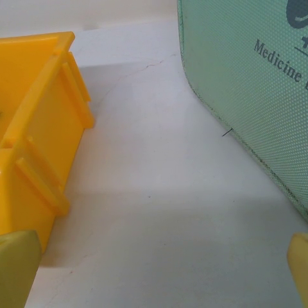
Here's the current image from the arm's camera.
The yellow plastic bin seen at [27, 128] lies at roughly 5.6 inches from the camera.
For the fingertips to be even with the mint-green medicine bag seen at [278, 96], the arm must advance 2.7 inches.
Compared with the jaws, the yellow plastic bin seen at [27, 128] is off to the left.
